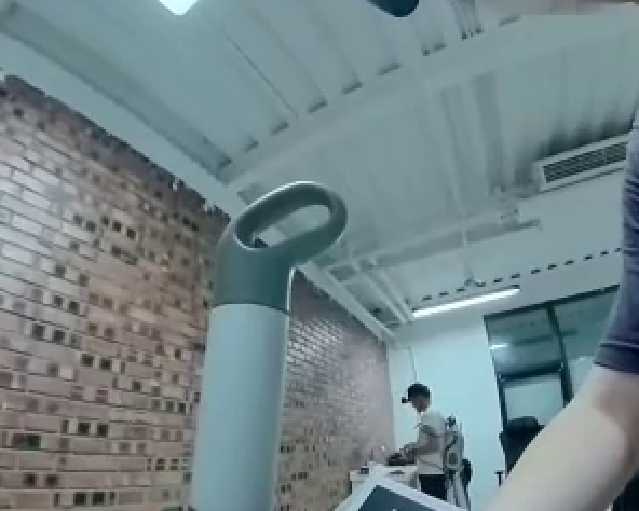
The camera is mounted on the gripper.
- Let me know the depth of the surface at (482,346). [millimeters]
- 4450 millimeters
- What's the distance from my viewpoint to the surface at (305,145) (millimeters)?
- 2088 millimeters
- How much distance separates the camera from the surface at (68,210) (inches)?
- 40.0 inches
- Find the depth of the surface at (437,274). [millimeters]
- 4147 millimeters
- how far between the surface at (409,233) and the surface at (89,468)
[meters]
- 3.151 meters
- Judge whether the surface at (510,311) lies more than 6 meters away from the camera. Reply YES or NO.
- NO
